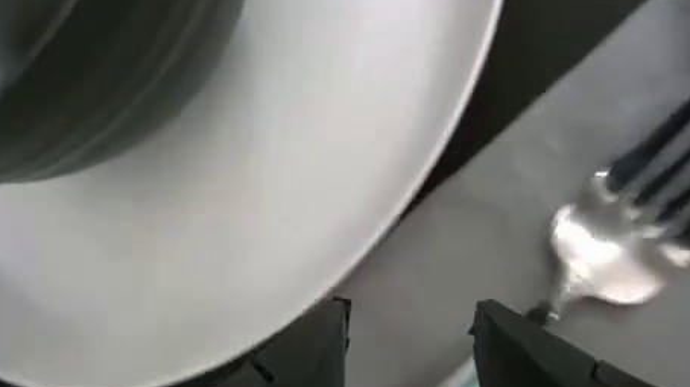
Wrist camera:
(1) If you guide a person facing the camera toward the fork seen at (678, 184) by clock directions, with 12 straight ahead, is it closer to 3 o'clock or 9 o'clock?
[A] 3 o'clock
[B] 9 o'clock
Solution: [B]
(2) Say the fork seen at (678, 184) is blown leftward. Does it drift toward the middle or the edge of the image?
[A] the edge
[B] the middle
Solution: [B]
